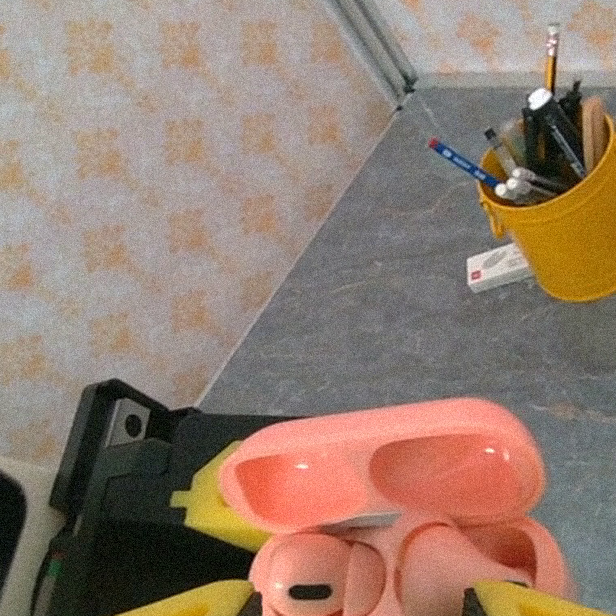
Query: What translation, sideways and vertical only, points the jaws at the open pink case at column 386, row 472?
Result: 0.4 cm to the right and 0.8 cm up, then it's aligned.
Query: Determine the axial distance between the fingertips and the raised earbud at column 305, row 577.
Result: About 1.5 cm.
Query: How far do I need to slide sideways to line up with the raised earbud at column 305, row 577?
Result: 1.0 cm to the left, more or less.
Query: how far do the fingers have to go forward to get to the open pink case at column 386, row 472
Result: 2.4 cm ahead.
